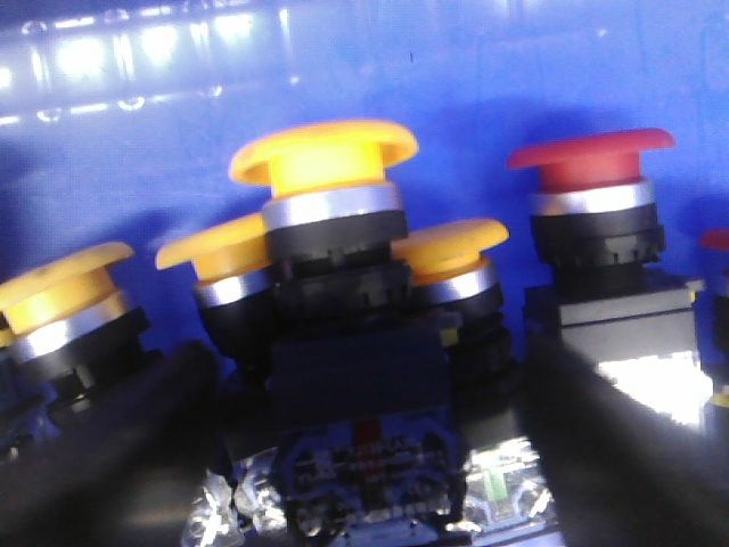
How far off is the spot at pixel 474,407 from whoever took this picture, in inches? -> About 5.2 inches from the camera.
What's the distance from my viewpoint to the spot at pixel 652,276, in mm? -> Depth: 140 millimetres.
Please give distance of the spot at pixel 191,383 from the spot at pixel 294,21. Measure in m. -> About 0.105 metres.
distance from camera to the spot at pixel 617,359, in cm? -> 13.3 centimetres or so.
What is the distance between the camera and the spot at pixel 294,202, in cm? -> That's 10.6 centimetres.
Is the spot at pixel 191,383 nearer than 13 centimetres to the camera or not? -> Yes
